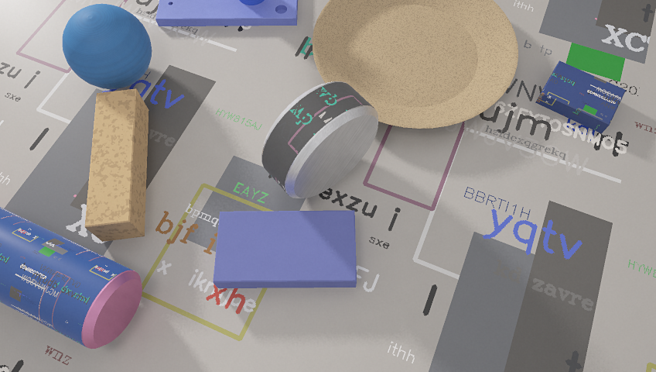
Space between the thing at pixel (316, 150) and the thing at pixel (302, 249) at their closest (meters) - 0.01 meters
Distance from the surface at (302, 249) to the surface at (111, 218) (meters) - 0.13 meters
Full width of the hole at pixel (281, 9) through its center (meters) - 0.01 meters
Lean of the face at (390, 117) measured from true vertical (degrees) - 62 degrees
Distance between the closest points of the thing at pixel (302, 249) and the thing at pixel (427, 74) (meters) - 0.08 meters
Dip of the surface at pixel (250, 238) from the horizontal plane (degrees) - 0 degrees
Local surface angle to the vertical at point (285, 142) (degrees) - 48 degrees
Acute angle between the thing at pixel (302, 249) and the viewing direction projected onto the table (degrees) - 88 degrees
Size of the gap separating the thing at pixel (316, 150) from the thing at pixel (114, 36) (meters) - 0.14 meters
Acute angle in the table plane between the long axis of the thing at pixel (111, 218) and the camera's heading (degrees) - 6 degrees
